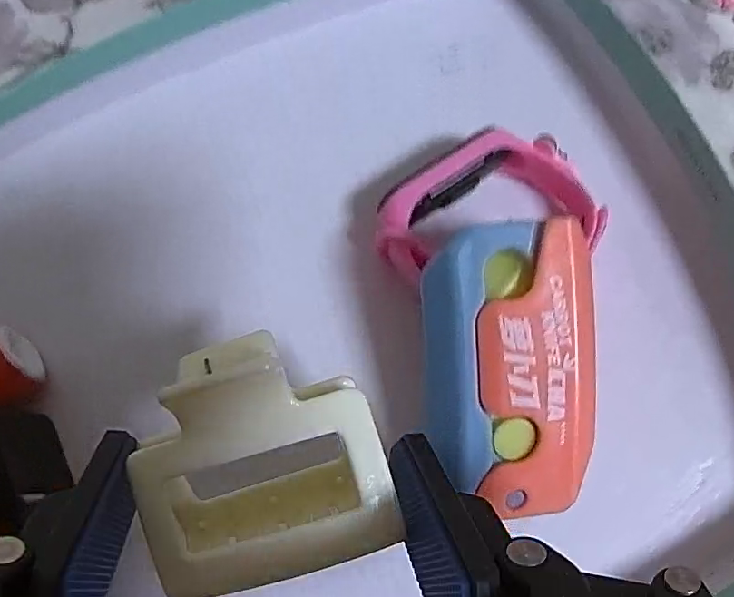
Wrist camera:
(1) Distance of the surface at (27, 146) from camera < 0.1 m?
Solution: nope
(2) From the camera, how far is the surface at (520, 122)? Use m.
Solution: Approximately 0.179 m.
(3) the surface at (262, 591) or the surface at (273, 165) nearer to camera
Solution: Closer: the surface at (262, 591)
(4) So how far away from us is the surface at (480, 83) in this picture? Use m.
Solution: The surface at (480, 83) sits about 0.184 m away.
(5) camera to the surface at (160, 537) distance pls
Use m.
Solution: About 0.101 m from the camera.
